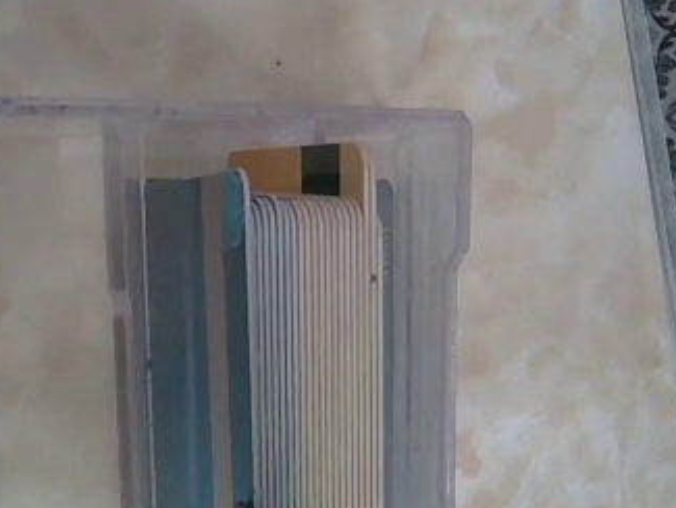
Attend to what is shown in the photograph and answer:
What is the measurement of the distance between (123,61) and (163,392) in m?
0.065

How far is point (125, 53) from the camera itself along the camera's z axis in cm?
15.4

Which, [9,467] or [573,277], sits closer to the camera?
[9,467]

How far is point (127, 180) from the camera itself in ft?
0.514

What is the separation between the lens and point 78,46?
14.9cm

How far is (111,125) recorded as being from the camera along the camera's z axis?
154 millimetres

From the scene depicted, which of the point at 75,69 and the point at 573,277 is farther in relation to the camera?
the point at 573,277

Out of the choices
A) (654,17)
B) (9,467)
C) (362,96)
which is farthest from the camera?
(654,17)

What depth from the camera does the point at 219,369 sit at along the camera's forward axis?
0.116 meters

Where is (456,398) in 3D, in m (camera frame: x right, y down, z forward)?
(0.029, 0.036, 0.206)

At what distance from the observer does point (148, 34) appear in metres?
0.156

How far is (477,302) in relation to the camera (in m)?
0.206

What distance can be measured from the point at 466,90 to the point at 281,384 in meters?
0.109

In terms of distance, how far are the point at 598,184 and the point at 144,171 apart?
4.94 inches

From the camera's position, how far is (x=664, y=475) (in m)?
0.250

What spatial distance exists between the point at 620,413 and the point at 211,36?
15.6 cm

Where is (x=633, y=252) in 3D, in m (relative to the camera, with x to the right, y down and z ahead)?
(0.081, 0.000, 0.234)

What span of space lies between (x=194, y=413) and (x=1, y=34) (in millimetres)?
77

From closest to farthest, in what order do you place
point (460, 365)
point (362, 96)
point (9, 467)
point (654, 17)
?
point (9, 467) → point (362, 96) → point (460, 365) → point (654, 17)

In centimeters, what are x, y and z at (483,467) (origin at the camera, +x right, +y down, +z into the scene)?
(3.6, 5.4, 21.2)

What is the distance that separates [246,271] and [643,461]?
0.177m

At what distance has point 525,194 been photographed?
211mm
